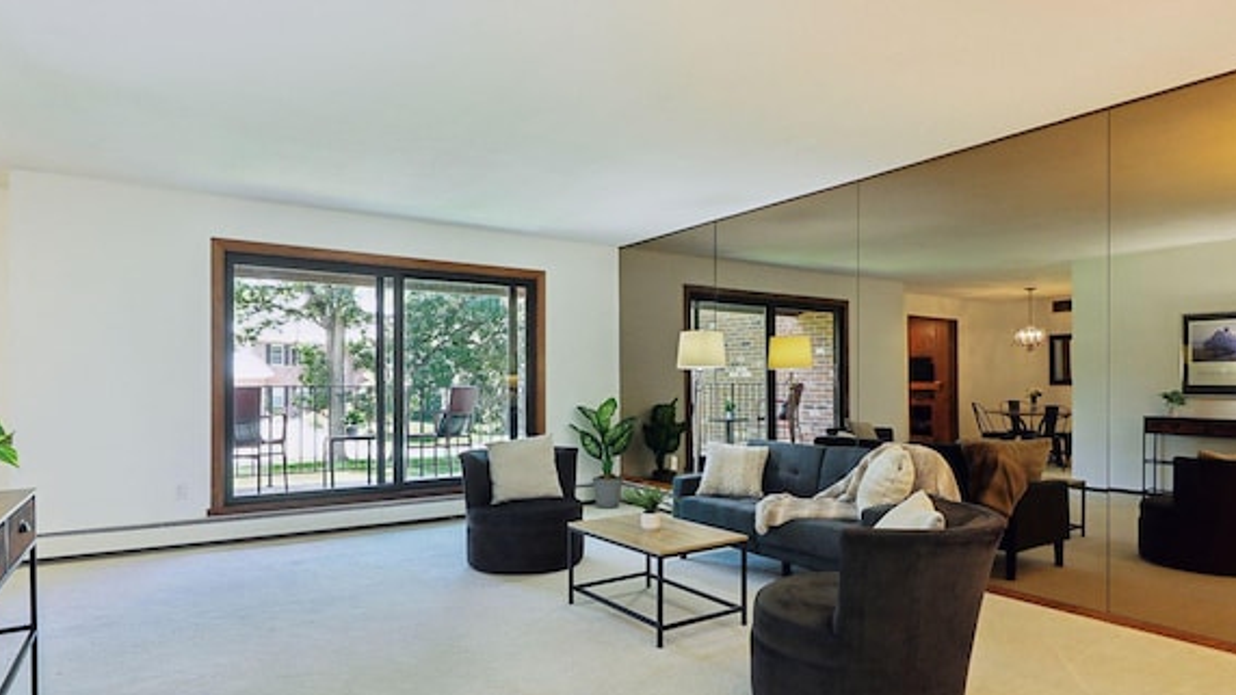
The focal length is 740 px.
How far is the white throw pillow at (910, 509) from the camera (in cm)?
270.5
